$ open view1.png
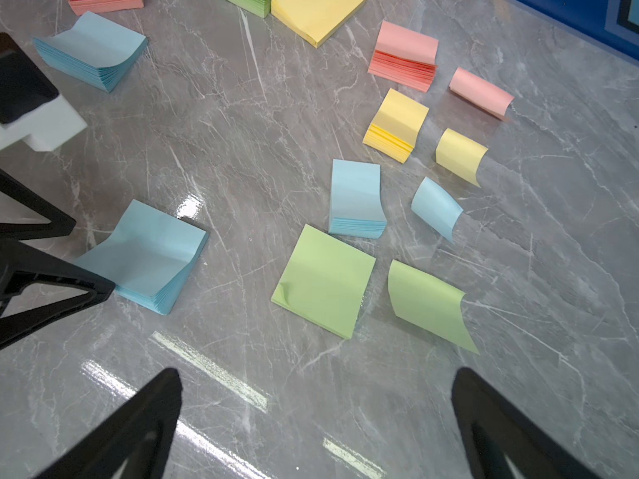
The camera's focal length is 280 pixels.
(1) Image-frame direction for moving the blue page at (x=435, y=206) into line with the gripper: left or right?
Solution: Left
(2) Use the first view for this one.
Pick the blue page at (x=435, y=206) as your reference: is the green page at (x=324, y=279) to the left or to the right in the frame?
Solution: Left
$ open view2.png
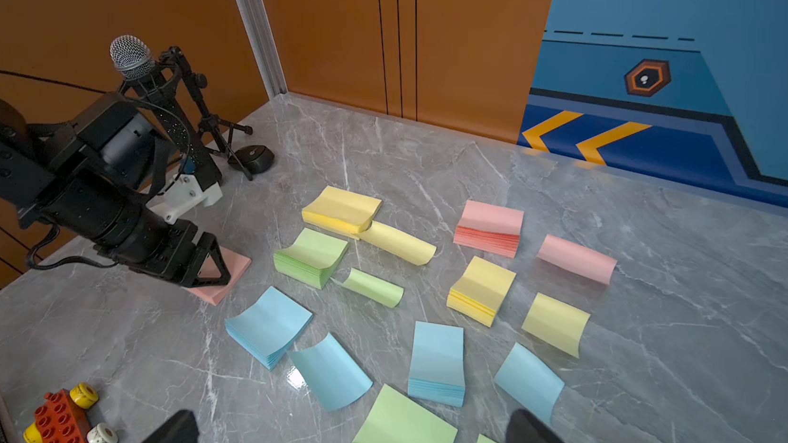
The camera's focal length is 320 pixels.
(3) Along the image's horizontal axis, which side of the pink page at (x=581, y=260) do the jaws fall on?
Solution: Left
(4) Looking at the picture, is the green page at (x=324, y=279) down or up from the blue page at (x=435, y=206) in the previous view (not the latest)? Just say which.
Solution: Down
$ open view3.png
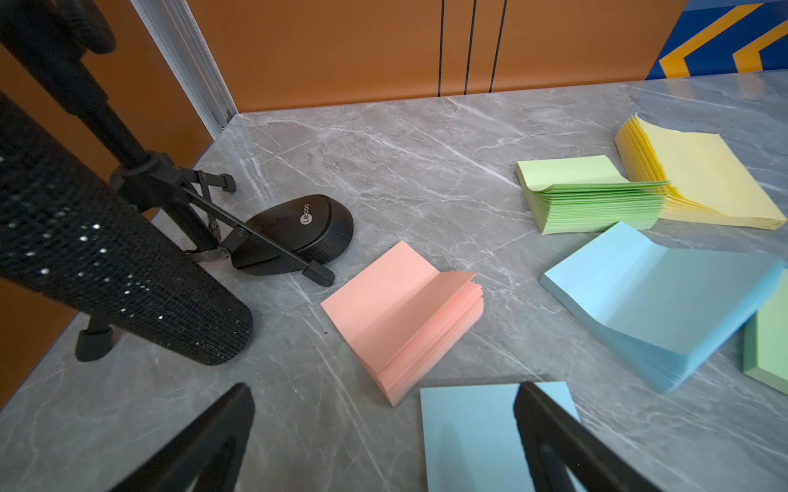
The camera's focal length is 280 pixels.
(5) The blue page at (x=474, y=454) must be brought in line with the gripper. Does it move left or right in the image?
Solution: Left
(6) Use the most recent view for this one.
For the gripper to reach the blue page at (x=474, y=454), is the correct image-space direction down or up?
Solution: Down
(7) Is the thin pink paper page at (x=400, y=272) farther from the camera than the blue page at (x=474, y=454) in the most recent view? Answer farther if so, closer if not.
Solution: Farther
